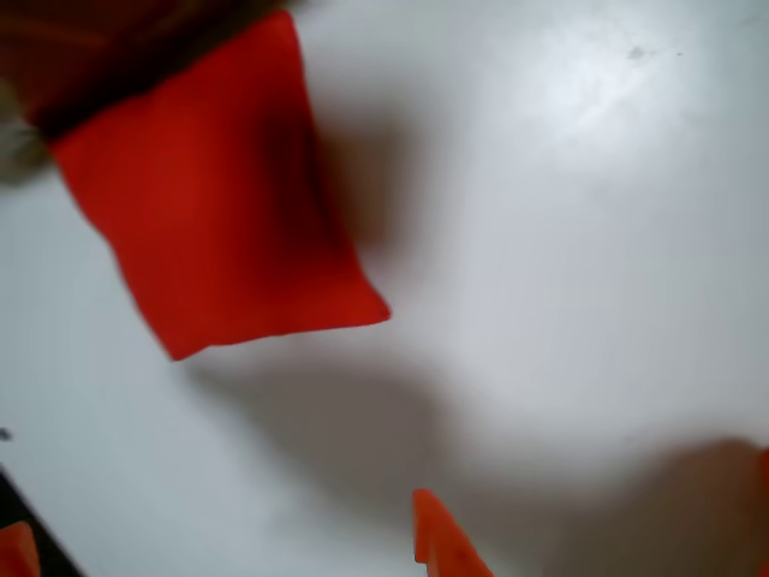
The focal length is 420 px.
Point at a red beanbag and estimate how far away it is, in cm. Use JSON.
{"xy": [196, 174], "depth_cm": 12.6}
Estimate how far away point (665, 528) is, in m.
0.144
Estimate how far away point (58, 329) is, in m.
0.161
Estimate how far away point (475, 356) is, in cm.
13.3
